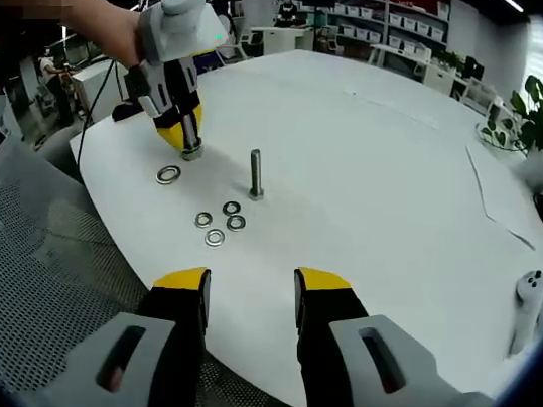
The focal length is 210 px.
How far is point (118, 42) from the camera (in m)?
0.16
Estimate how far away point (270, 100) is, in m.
0.45
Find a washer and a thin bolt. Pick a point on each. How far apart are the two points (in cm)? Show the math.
Washer: pixel (167, 173), depth: about 28.1 cm
Thin bolt: pixel (255, 157), depth: about 20.2 cm
Difference across the image: about 11.7 cm
Depth difference = 28.1 - 20.2 = 7.9 cm
Distance = sqrt(difference across the image^2 + depth difference^2) = sqrt(11.7^2 + 7.9^2) = 14.1 cm
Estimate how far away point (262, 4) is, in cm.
398.4
